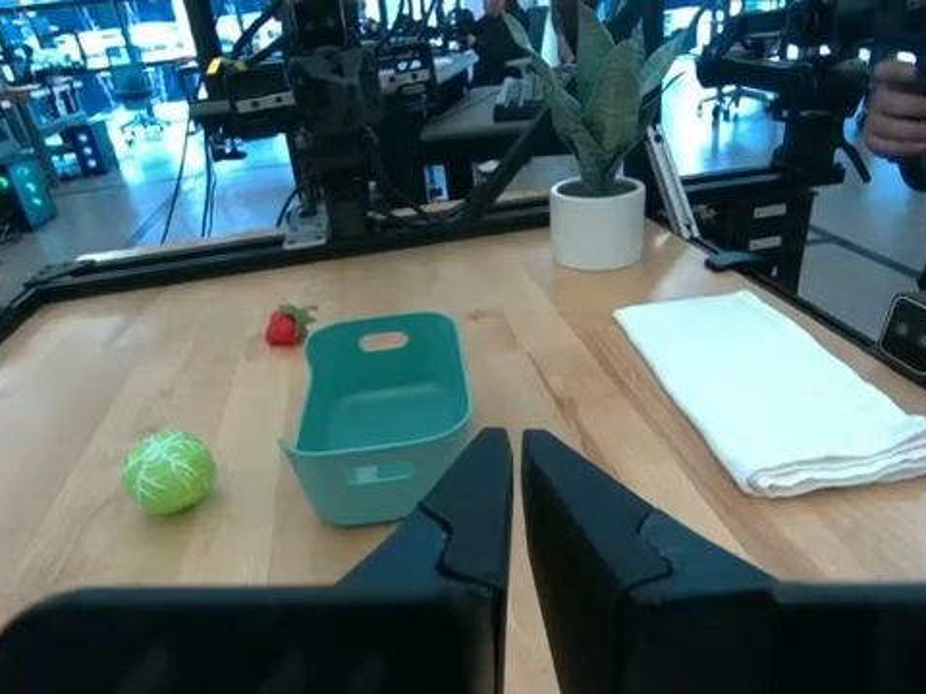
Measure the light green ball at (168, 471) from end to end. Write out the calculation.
Actual size ≈ 4.8 cm
Endpoints: (140, 443), (197, 501)
Apparent size = √((197 − 140)² + (501 − 443)²) = 81 px
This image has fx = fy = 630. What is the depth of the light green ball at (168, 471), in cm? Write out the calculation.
Distance from the camera = focal length × actual size / apparent size = 630 × 4.8 / 81 = 37.3 cm
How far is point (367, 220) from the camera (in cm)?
76.7
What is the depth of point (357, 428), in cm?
43.2
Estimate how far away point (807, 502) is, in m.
0.328
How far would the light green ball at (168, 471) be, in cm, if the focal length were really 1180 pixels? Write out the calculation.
Distance from the camera = focal length × actual size / apparent size = 1180 × 4.8 / 81 = 69.9 cm
